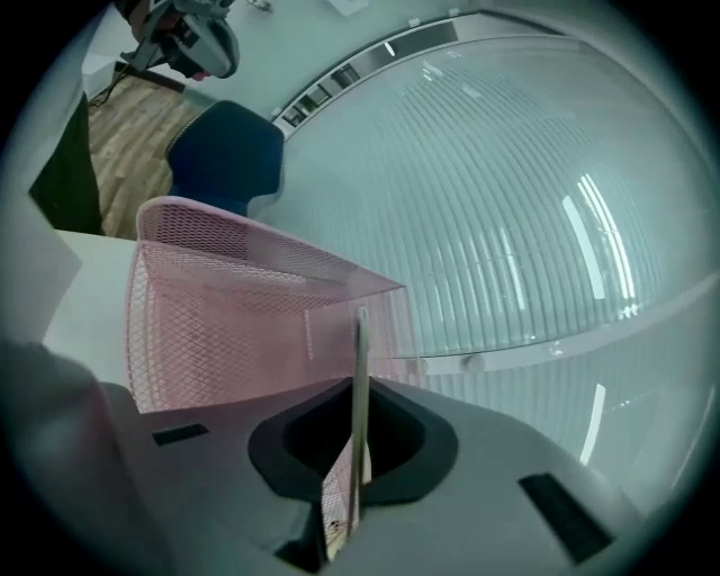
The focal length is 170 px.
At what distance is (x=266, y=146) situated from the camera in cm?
46.0

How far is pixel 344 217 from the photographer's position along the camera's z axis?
445mm

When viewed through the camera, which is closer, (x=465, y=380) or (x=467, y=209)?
(x=465, y=380)

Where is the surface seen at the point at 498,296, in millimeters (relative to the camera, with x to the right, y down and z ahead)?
(236, 15, 242)

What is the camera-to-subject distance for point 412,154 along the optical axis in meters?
0.354

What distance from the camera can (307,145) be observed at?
60.6 centimetres

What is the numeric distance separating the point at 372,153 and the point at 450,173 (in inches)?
9.57

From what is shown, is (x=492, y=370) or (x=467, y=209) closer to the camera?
(x=492, y=370)

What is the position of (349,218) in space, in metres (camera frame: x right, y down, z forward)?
(-0.029, -0.185, 0.437)

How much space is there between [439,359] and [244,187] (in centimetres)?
84.5

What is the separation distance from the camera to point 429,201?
0.325 m

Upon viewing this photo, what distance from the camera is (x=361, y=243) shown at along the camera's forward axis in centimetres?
40.7

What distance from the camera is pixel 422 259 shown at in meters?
0.323

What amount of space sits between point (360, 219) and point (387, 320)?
0.846 ft

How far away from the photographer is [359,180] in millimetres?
432

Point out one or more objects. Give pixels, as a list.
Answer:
- organizer (224, 303)
- notebook (361, 394)

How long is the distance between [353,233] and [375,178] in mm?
163
